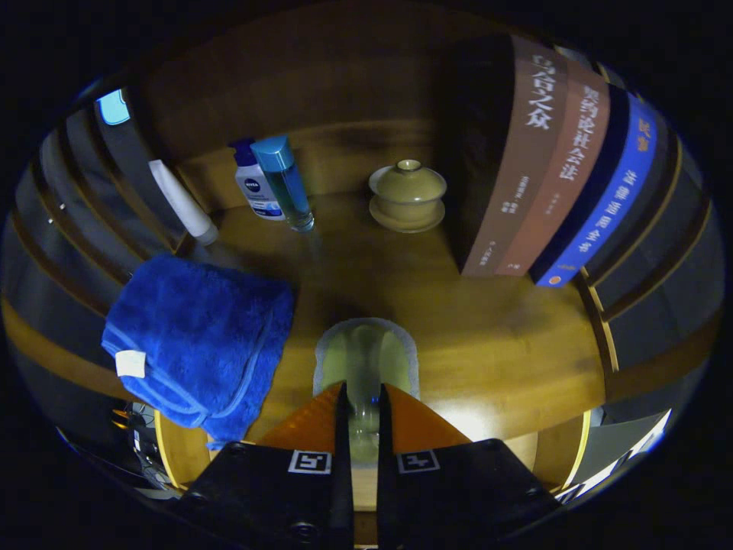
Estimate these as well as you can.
Operator: Find the wooden countertop. Give the pixel, then the depth in cm.
Robot: 482,336, 20 cm
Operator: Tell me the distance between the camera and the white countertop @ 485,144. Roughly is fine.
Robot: I don't see any white countertop in this image.
Operator: Quick one: depth of the saucer @ 408,225? Roughly is fine.
Robot: about 27 cm
Operator: Which object, the folded blue terry towel @ 199,336 or pixel 392,189, has more distance to the camera?
Robot: pixel 392,189
